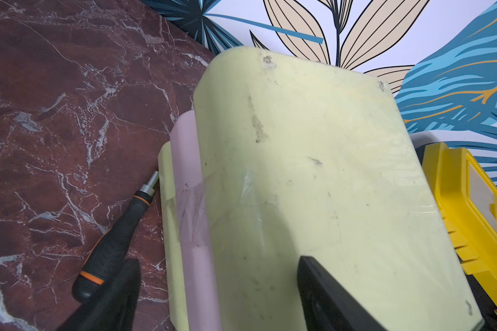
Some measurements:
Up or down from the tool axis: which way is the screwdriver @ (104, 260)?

down

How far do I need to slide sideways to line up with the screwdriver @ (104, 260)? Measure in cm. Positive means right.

-12.2

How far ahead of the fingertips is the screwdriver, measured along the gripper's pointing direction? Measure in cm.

8.9

